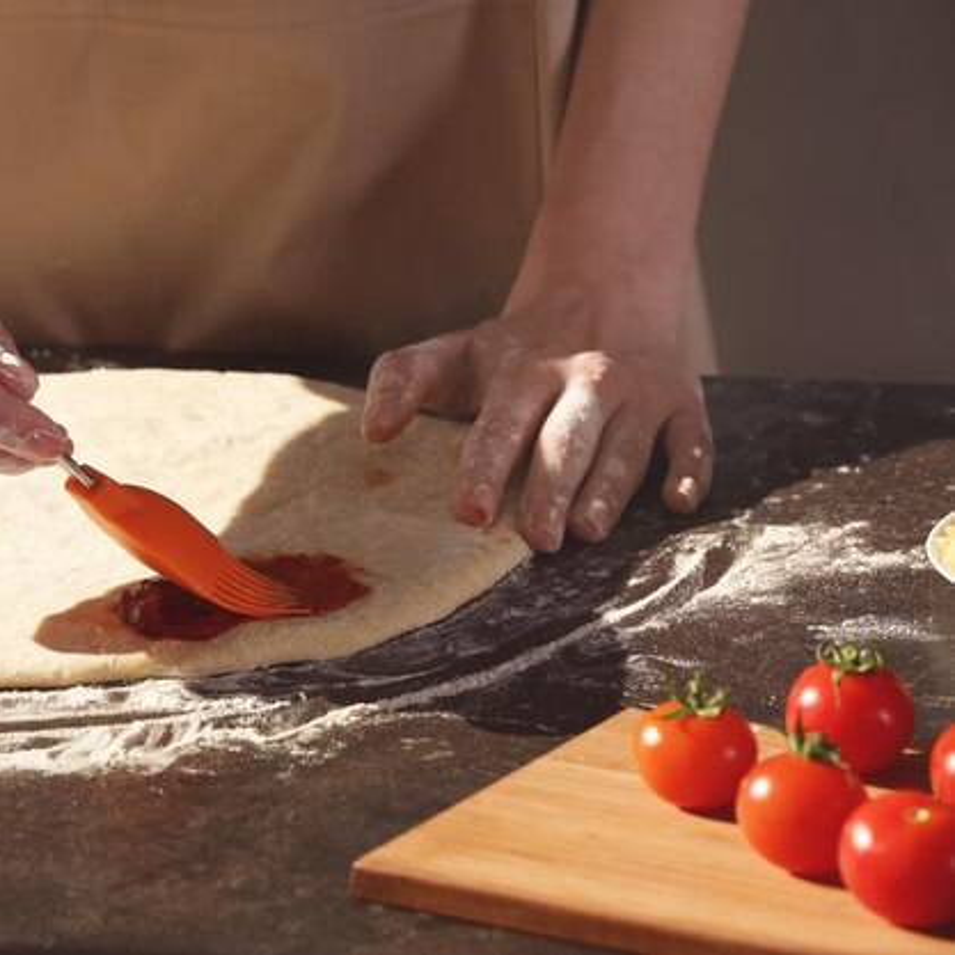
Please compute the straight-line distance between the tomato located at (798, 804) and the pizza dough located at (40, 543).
0.43 metres

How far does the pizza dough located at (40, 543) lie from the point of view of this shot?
1.30 metres

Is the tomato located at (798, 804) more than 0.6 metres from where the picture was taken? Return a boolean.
True

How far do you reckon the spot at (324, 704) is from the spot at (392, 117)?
0.48 metres

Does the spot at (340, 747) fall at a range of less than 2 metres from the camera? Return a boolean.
True

